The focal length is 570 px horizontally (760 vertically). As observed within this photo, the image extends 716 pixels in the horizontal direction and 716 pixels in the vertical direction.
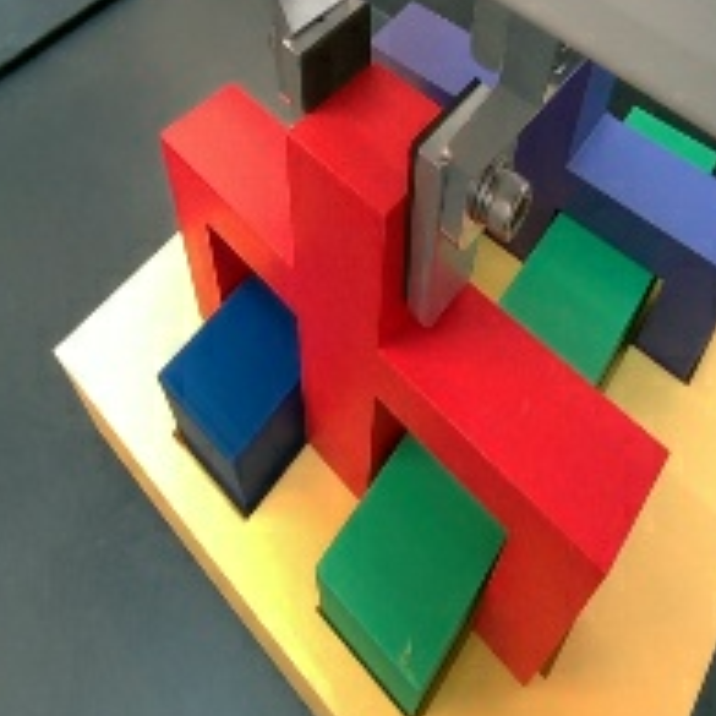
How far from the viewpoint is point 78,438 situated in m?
0.269

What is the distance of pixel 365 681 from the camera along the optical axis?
17.0 cm

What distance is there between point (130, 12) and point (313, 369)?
14.06 inches

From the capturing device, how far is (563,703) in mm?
168

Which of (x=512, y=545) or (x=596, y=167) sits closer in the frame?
(x=512, y=545)

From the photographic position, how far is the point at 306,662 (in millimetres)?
173

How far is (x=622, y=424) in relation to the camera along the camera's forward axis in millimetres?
129

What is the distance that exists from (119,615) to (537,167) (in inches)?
8.40

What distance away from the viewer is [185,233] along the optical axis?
20.0cm

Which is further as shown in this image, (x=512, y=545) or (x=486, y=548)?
(x=486, y=548)

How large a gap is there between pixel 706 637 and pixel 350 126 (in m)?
0.157

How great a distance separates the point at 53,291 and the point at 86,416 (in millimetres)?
68

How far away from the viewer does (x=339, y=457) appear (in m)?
0.188

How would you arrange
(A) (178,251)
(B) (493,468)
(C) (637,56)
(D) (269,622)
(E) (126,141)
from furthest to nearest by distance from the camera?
(E) (126,141)
(A) (178,251)
(D) (269,622)
(B) (493,468)
(C) (637,56)

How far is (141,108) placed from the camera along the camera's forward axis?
0.374 metres

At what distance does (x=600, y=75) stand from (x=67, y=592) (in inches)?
10.02

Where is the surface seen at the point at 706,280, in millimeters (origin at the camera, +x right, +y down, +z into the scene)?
(115, -19, 189)

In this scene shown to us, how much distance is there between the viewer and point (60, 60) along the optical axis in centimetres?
39.8

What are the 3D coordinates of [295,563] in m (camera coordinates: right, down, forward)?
(-0.020, 0.050, 0.186)

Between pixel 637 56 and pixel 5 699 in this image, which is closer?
pixel 637 56

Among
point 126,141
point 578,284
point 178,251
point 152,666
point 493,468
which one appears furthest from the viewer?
point 126,141

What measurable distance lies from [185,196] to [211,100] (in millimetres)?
24

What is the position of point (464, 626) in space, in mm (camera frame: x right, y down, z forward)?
(30, 57, 162)
